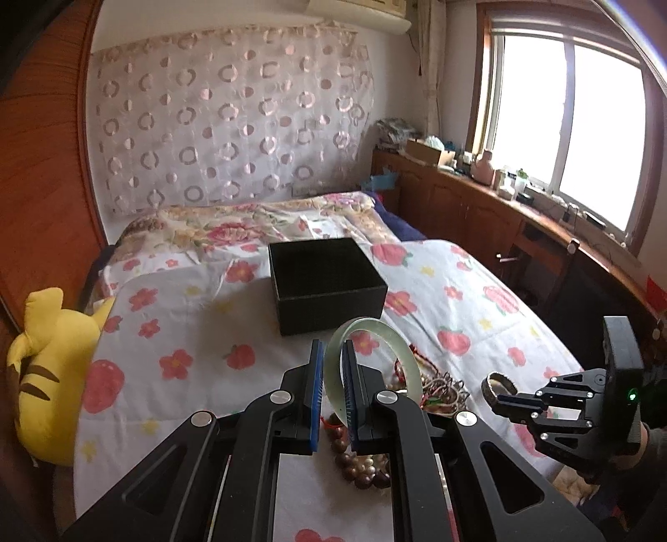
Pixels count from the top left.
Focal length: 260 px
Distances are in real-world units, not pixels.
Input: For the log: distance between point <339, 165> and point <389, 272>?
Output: 195cm
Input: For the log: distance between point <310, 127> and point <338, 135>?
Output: 25cm
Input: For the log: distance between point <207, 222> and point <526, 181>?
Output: 193cm
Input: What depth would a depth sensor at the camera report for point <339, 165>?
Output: 209cm
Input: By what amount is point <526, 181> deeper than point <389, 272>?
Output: 80cm
